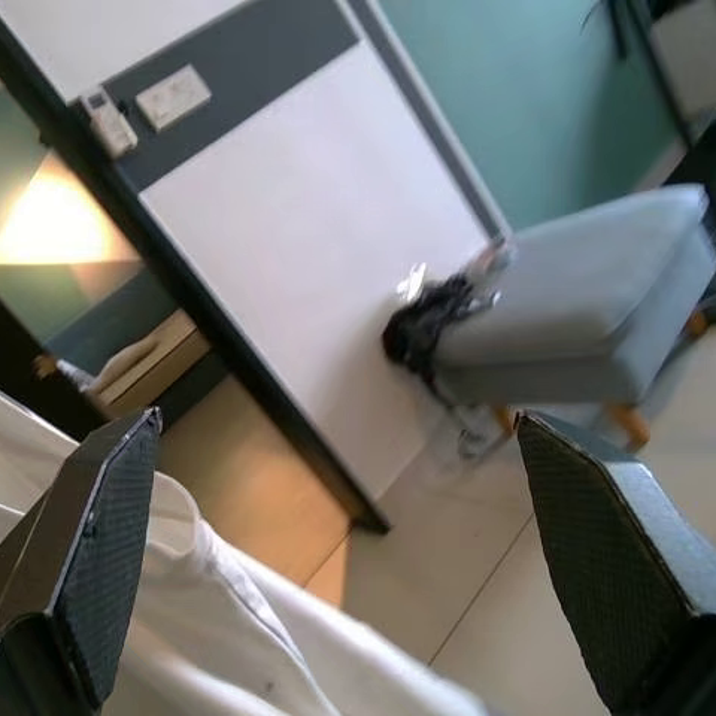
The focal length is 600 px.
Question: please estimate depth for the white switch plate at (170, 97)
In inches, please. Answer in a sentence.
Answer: Along the camera's viewing axis, the white switch plate at (170, 97) is 47.5 in out.

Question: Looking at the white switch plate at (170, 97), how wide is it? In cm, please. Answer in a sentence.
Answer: A grasp on the white switch plate at (170, 97) requires a jaw opening of about 8.0 cm.

